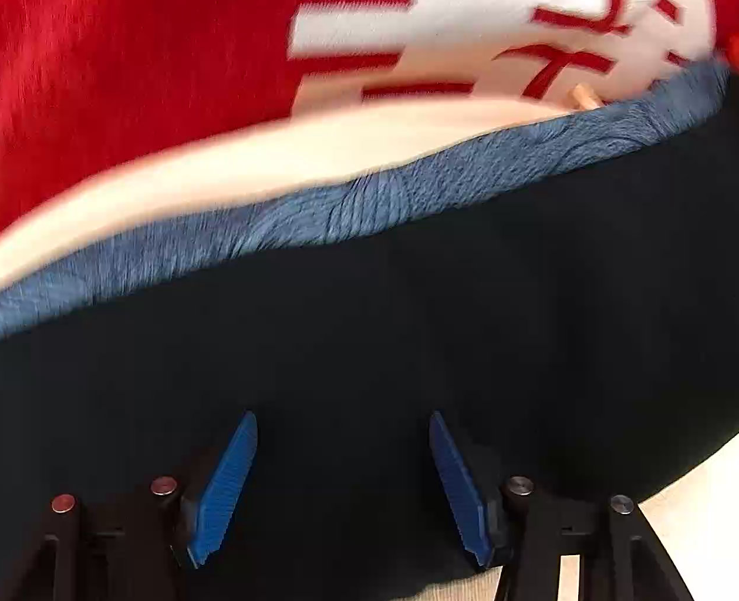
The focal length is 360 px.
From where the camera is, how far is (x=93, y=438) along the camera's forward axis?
0.122 m

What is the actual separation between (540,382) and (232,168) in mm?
175

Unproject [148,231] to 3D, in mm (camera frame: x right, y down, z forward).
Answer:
(-110, -36, 156)

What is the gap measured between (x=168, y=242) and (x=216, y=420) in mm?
89

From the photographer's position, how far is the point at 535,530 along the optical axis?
61 mm

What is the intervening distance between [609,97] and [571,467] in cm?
31.3

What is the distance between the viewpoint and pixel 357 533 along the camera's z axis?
0.365 ft

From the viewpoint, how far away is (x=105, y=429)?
0.125 m

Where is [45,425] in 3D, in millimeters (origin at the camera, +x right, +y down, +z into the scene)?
(-162, 60, 120)

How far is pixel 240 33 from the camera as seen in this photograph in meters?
0.140

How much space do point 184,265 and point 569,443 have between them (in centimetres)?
18.6

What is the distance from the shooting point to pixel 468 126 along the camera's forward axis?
7.86 inches

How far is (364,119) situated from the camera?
0.632ft

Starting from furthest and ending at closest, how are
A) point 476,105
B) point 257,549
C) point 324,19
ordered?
point 476,105 → point 324,19 → point 257,549

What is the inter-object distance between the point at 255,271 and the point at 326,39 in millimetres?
131

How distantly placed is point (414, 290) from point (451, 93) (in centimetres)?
15.3

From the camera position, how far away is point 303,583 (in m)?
0.102

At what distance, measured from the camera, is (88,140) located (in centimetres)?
14.6

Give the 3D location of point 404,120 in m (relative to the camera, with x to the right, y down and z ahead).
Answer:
(0.022, -0.106, 0.195)

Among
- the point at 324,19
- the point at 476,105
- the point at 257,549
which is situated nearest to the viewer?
the point at 257,549

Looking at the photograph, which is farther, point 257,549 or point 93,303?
point 93,303

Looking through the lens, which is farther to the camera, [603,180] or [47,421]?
[603,180]

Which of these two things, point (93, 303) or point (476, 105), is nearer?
point (93, 303)
